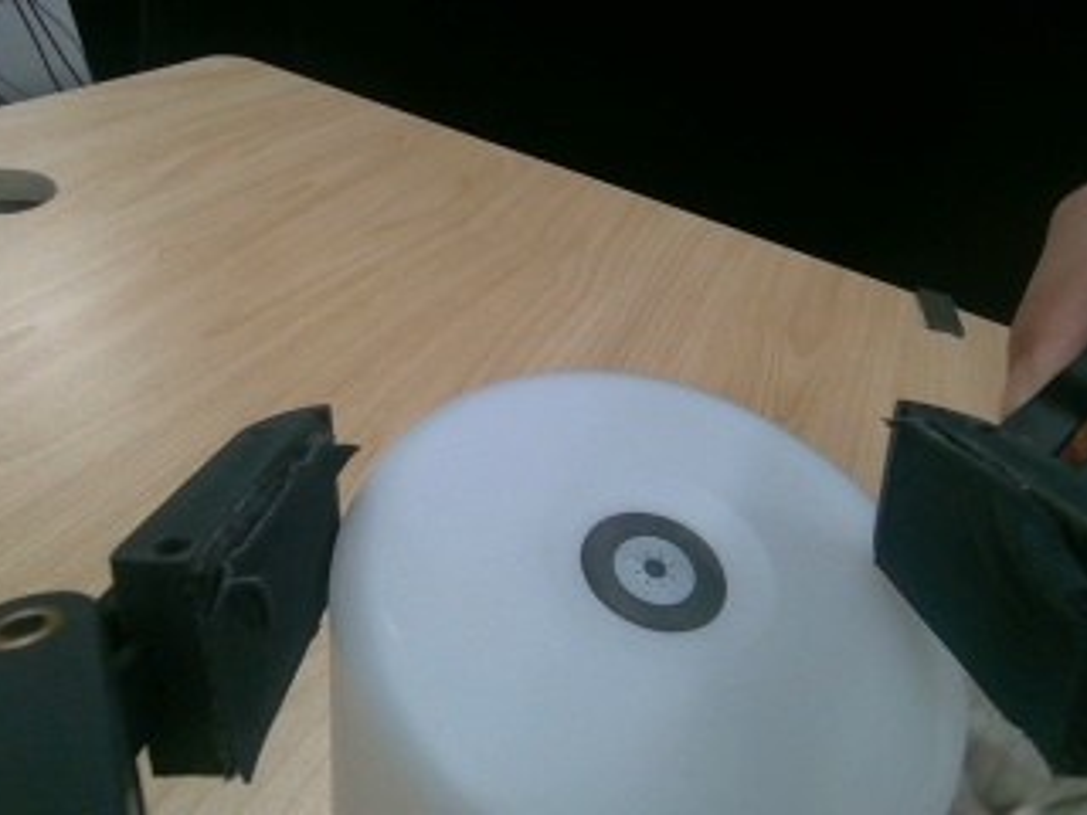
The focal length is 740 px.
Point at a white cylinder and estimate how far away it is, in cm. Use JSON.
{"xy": [633, 640], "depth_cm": 8.1}
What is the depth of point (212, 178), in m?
0.401
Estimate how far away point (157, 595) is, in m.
0.062
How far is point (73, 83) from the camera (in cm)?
144.4
